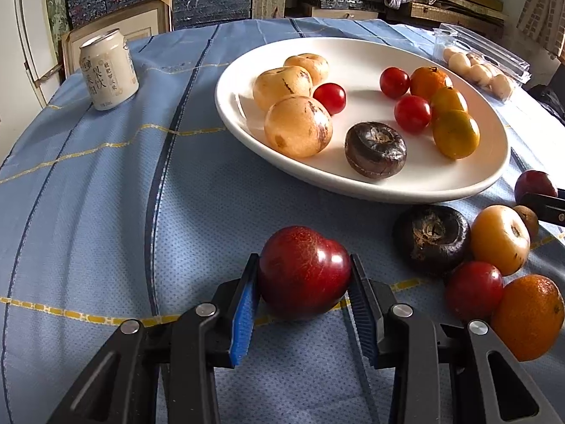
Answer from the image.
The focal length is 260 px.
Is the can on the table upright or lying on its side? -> The can is standing upright.
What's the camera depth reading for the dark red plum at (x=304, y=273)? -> 0.095 m
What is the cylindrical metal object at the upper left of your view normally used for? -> Holding a drink
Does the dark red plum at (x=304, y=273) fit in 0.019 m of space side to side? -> no
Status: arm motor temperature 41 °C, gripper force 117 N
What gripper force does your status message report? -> 117 N
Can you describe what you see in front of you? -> Your gripper is holding a shiny dark red fruit above a table with a blue cloth, where there is a white dish of round produce, more produce on the right, a can and a clear plastic container.
